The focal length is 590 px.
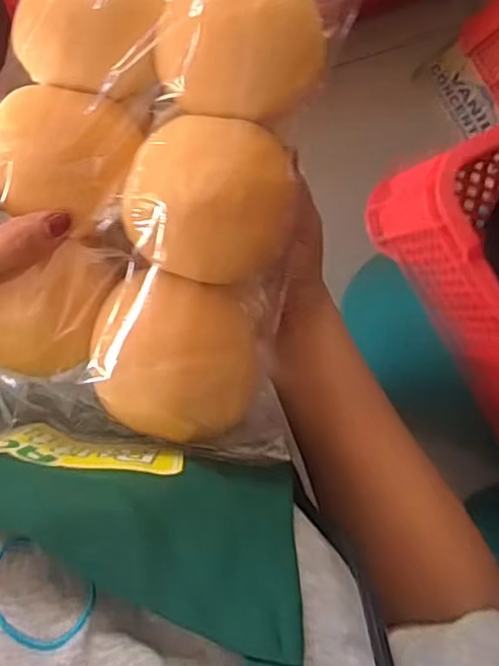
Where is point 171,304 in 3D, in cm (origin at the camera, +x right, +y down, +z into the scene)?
(-4.0, -1.7, 29.9)

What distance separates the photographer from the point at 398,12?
4.384ft

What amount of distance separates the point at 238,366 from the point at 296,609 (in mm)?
101

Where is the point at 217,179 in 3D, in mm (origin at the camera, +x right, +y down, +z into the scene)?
(-16, -75, 280)

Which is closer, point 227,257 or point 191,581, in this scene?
point 191,581

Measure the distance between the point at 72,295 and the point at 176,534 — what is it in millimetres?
119

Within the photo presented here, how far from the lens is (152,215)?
284mm

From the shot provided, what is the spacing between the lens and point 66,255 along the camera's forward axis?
0.303m

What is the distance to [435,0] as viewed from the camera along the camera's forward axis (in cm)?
130.3

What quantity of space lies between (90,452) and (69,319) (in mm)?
66

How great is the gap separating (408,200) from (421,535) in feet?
1.531

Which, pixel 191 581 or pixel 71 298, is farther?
pixel 71 298

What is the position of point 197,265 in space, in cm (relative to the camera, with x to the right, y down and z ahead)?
(-2.7, -3.6, 29.5)

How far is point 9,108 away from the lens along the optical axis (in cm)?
28.0

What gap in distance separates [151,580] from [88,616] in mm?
25

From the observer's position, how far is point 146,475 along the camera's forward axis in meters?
0.289

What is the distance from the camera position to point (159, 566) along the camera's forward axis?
0.818 ft

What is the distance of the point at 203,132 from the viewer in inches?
10.78

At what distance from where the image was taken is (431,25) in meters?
1.334

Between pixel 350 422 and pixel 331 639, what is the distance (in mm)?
144
